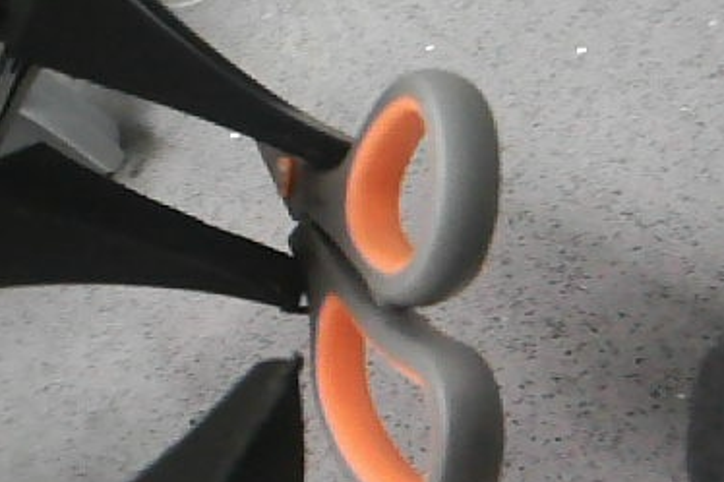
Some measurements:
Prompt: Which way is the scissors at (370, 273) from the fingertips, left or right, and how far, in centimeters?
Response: 2.3 centimeters left

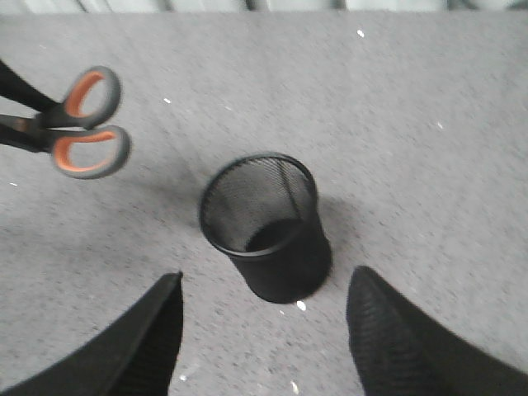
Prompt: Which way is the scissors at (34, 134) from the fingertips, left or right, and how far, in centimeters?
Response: 17.0 centimeters left

